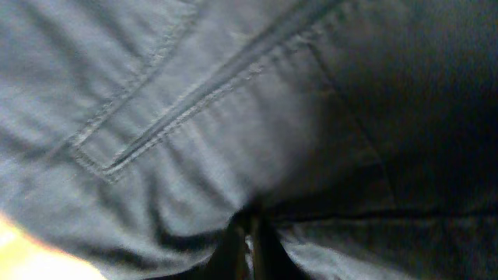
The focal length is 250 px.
> Required end-effector translation to the dark garment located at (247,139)?
0.1 cm right / 3.0 cm up / 1.8 cm forward
